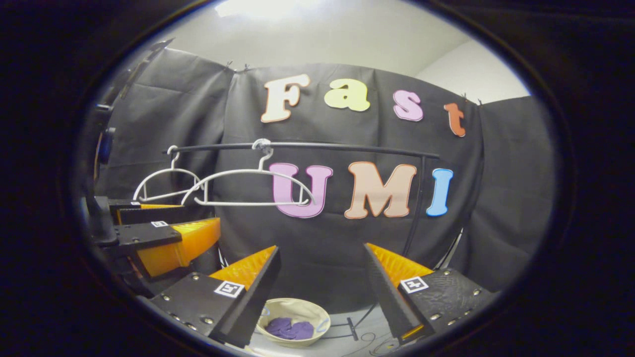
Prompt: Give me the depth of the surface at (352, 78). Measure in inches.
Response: 28.5 inches

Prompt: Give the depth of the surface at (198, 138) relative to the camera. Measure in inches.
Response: 24.6 inches

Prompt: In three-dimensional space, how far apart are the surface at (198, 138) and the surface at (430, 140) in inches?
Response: 50.4 inches

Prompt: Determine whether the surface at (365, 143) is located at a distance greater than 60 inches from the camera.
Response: no

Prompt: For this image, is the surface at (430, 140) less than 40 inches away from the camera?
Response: yes

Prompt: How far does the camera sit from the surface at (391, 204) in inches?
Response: 29.0 inches

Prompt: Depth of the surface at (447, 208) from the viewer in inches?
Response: 27.7 inches

